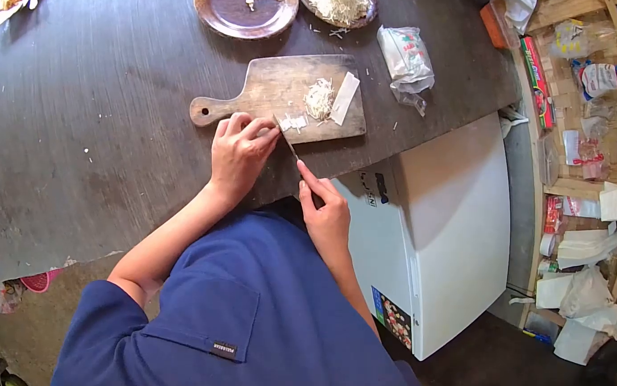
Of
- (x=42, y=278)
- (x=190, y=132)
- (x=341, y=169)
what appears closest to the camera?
(x=190, y=132)

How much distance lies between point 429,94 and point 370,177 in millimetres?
337

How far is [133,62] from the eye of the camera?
14.83 inches

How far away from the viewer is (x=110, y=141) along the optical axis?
0.387 meters

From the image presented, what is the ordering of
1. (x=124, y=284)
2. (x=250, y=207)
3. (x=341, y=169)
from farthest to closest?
1. (x=341, y=169)
2. (x=250, y=207)
3. (x=124, y=284)

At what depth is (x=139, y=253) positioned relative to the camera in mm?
353

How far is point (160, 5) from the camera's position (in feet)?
1.222

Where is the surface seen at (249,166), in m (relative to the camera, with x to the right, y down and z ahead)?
(-0.088, -0.040, 0.405)

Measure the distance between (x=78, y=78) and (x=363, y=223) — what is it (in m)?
1.000

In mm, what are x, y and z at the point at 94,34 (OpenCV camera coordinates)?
(-397, -300, 337)

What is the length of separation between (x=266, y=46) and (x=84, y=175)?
42.6 cm

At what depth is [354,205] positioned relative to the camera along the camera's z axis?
1.030 m

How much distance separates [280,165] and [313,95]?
0.144 m

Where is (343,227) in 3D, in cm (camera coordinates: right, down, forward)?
(5.7, 5.6, 44.1)

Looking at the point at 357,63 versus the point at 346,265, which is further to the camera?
the point at 357,63

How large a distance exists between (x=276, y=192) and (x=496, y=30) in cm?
90.7

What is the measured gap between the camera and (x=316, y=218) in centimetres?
43.6

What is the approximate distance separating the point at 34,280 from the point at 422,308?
1917 millimetres

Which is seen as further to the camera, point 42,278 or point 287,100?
point 42,278

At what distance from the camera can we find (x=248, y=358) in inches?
7.94

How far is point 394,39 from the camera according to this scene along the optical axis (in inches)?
19.40

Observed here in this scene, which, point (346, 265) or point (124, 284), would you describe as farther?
point (346, 265)

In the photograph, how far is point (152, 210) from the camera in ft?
1.413
